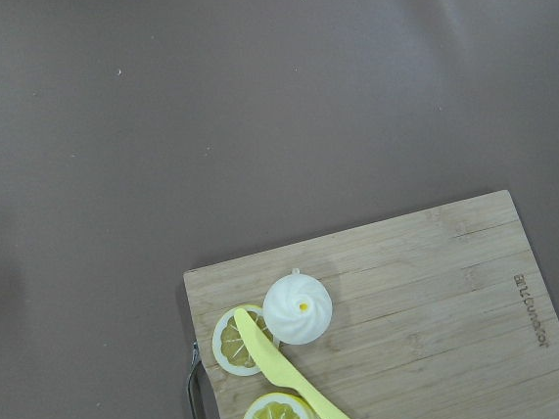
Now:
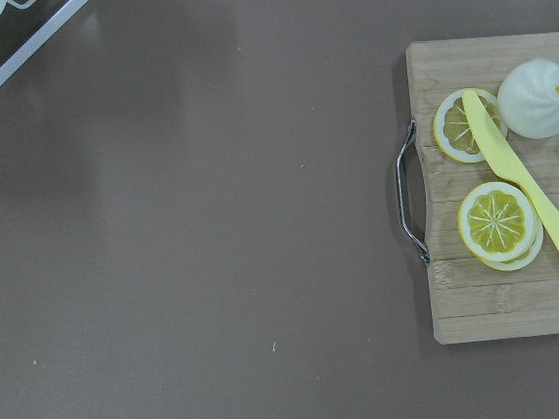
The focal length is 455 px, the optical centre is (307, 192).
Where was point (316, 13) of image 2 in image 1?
[101, 256]
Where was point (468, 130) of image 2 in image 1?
[243, 346]
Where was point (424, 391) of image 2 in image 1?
out of view
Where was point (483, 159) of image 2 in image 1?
[259, 370]
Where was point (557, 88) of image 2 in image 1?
[300, 306]
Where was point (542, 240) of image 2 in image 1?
out of view
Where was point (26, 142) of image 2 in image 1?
out of view
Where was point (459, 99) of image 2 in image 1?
[232, 318]
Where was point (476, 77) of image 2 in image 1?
[247, 293]
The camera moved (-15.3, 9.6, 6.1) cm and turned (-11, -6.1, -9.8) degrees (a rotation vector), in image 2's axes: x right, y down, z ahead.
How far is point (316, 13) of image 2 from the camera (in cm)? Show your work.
In image 1: (101, 256)
Lens distortion: small
Without the rotation = (101, 256) rotated by (11, 6.1, 9.8) degrees = (157, 137)
Parallax in x = 157 - 316 = -159 px
Pixels from centre = 157 - 307 = -150 px
Depth = (focal length * move right - pixels from centre * move ahead) / parallax = (455 * (-15.3) - (-150) * 6.1) / (-159) = (-6961.5 - (-915)) / (-159) = -6046.5 / (-159) = 38.0 cm
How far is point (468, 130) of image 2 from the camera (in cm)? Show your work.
In image 1: (243, 346)
Lens distortion: small
Without the rotation = (243, 346) rotated by (11, 6.1, 9.8) degrees = (277, 244)
Parallax in x = 277 - 468 = -191 px
Pixels from centre = 277 - 307 = -30 px
Depth = (focal length * move right - pixels from centre * move ahead) / parallax = (455 * (-15.3) - (-30) * 6.1) / (-191) = (-6961.5 - (-183)) / (-191) = -6778.5 / (-191) = 35.5 cm
